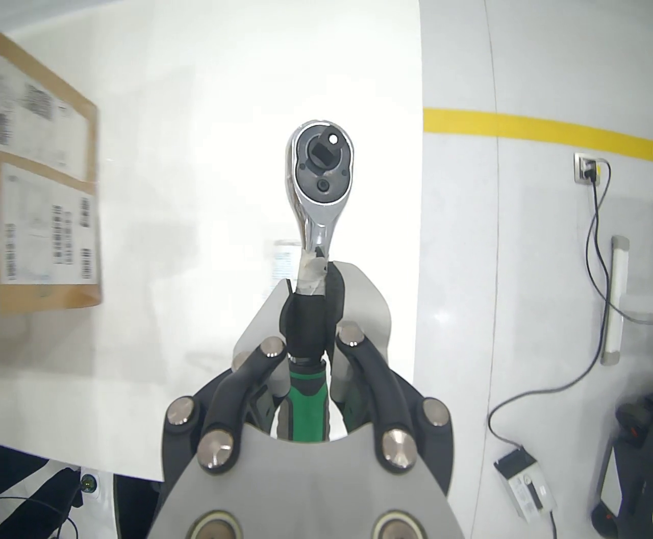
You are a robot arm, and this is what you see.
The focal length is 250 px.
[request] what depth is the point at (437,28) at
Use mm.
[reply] approximately 922 mm
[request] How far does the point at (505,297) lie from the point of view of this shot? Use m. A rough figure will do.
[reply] approximately 0.83 m
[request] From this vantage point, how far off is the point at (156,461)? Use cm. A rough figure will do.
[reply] approximately 28 cm
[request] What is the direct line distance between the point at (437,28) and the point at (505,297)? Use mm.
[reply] approximately 1096 mm
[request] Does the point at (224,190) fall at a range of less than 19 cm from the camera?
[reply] no
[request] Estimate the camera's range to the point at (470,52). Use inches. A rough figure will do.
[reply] approximately 36 in
